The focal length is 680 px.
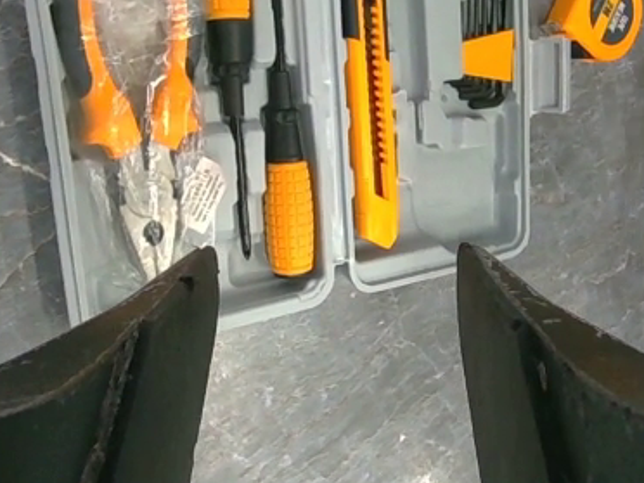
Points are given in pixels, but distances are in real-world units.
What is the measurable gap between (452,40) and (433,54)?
0.048ft

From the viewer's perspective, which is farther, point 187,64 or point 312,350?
point 312,350

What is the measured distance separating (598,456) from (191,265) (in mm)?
84

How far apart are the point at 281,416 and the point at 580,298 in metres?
0.22

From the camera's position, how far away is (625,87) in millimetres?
440

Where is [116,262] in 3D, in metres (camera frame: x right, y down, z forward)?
(-0.084, 0.008, 0.284)

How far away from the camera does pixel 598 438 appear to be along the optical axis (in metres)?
0.07

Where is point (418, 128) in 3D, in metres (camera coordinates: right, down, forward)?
(0.050, -0.059, 0.351)

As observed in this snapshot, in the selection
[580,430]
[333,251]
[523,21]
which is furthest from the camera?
[523,21]

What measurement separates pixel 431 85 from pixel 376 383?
16.6cm

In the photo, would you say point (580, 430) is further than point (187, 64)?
No

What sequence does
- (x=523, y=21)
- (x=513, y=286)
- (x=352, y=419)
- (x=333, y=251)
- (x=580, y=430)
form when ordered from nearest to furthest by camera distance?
(x=580, y=430) < (x=513, y=286) < (x=333, y=251) < (x=523, y=21) < (x=352, y=419)

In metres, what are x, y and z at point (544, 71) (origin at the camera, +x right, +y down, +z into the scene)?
(0.122, -0.093, 0.362)

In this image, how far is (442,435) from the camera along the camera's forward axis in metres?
0.42

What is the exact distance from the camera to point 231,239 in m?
0.31

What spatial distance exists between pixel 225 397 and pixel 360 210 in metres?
0.11

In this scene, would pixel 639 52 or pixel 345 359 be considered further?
pixel 639 52

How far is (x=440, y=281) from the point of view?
0.40 meters

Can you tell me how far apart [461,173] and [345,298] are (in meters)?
0.10

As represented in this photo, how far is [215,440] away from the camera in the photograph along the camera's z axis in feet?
1.13

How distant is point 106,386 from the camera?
0.269 ft

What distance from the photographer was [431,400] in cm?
40.8

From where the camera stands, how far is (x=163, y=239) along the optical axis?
0.29m
